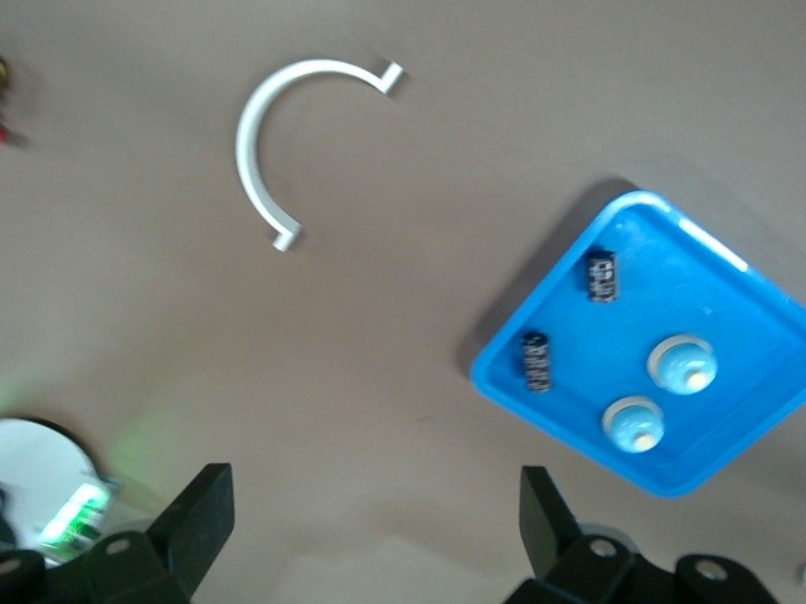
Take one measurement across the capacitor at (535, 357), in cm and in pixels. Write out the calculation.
Actual size: about 6.6 cm
Endpoints: (534, 332), (538, 391)
Apparent size = sqrt((538 - 534)^2 + (391 - 332)^2) = 59 px
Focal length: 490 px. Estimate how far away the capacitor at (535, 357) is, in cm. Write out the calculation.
Depth = focal length * actual size / apparent size = 490 * 6.6 / 59 = 54.8 cm
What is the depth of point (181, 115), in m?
0.446
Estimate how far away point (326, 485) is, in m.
0.634
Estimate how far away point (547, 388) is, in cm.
52.8
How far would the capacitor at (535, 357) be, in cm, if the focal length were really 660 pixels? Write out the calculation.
Depth = focal length * actual size / apparent size = 660 * 6.6 / 59 = 73.8 cm
